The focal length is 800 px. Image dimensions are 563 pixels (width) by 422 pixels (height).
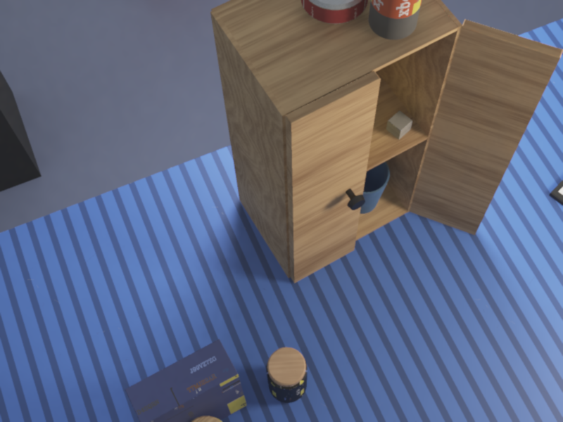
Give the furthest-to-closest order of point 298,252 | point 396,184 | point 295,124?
1. point 396,184
2. point 298,252
3. point 295,124

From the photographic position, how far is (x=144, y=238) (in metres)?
1.444

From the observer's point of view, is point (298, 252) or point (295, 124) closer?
point (295, 124)

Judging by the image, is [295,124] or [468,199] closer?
[295,124]

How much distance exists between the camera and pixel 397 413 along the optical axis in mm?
1298

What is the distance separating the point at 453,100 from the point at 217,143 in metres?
1.496

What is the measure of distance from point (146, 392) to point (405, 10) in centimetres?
61.7

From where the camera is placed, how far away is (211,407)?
120.1 centimetres

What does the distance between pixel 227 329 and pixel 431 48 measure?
593 millimetres

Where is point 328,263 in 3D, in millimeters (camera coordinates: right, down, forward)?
(82, 92, 1406)

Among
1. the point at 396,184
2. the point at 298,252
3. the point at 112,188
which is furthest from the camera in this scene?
the point at 112,188

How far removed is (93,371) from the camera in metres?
1.339

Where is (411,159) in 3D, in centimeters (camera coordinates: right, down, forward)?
(21.4, -8.5, 131.7)

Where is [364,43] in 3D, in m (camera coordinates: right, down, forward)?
(0.101, -0.204, 0.974)

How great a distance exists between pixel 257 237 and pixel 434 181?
333 millimetres

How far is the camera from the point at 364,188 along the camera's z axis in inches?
57.74

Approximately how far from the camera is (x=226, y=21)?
0.993 meters

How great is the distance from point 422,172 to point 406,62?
224mm

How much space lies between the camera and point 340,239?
4.387 ft

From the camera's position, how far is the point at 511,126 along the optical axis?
1112 mm

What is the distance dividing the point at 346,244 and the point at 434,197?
171mm

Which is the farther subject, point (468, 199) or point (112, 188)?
point (112, 188)

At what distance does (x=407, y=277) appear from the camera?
140.0 cm
